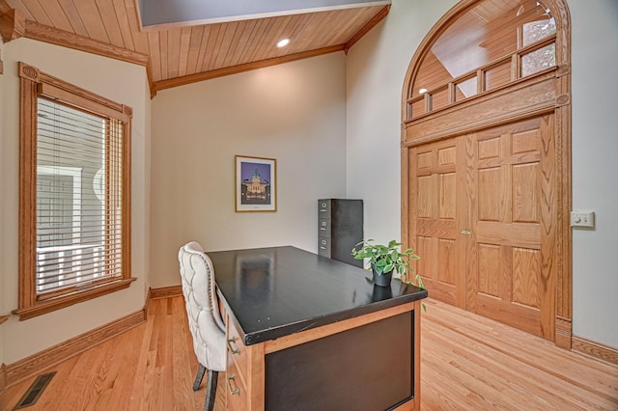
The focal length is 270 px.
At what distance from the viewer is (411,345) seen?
4.02 ft

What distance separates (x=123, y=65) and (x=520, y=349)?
164 inches

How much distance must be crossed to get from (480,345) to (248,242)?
9.57 feet

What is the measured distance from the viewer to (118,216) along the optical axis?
2.50 m

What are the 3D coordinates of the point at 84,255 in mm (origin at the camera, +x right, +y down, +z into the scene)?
(-1829, 405, 2207)

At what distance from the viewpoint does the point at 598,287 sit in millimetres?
1991

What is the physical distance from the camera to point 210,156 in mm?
3686

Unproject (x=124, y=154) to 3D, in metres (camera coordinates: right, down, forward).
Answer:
(-1.72, -0.47, 2.52)

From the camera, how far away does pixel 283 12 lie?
9.07 feet

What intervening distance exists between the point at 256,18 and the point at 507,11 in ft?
8.36

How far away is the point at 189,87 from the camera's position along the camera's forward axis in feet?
11.6

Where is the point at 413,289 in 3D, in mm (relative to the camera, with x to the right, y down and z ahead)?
(487, 393, 1260)

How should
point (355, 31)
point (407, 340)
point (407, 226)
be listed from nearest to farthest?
point (407, 340)
point (407, 226)
point (355, 31)

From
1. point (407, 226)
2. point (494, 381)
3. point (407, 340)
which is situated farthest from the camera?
point (407, 226)

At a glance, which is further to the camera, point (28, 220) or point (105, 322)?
point (105, 322)

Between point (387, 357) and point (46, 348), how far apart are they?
2351mm

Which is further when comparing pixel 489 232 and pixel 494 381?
pixel 489 232

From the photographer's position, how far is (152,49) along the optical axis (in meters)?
2.54

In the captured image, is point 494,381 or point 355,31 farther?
point 355,31

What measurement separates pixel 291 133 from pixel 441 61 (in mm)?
2273

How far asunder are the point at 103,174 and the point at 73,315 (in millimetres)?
1164

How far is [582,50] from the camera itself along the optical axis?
2.07m

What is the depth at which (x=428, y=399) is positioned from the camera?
1.60m
